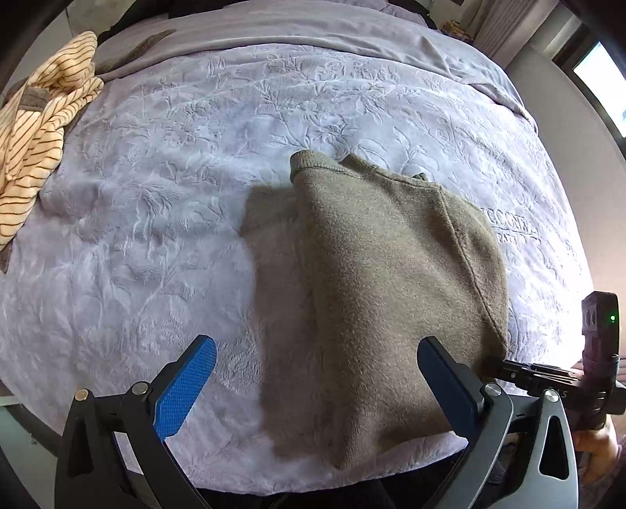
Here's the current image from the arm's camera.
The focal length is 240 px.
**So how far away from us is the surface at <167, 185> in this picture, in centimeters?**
Around 24.1 centimeters.

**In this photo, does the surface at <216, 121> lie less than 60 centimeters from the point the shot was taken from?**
Yep.

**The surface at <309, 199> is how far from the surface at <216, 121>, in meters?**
Around 0.222 meters.

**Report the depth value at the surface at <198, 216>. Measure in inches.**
Around 9.8 inches.

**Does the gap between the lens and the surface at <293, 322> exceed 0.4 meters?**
Nope.

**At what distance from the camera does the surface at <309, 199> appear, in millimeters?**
Around 206 millimeters.

